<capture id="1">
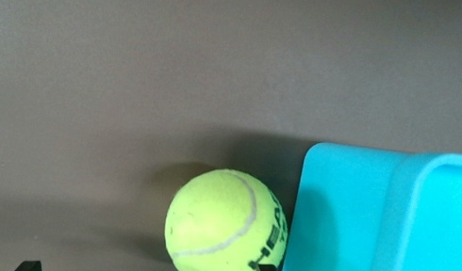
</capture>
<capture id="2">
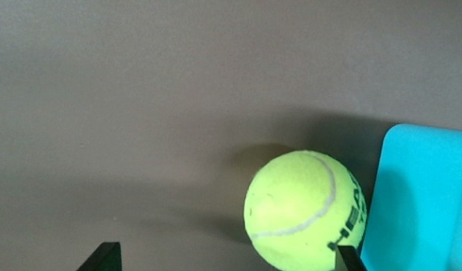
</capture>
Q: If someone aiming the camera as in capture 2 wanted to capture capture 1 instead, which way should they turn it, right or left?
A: Right.
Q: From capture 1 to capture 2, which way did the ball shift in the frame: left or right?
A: Right.
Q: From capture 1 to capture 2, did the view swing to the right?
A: No.
